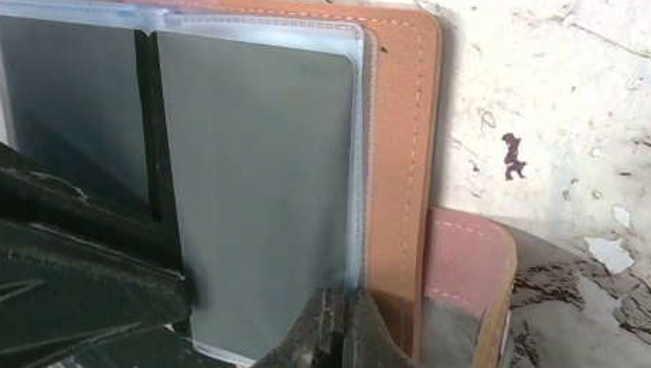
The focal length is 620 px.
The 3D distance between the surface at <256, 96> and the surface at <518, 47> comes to 6cm.
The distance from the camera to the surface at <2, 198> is 16cm.
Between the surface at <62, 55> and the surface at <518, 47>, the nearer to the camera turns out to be the surface at <518, 47>.
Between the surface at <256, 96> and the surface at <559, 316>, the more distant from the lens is the surface at <256, 96>.
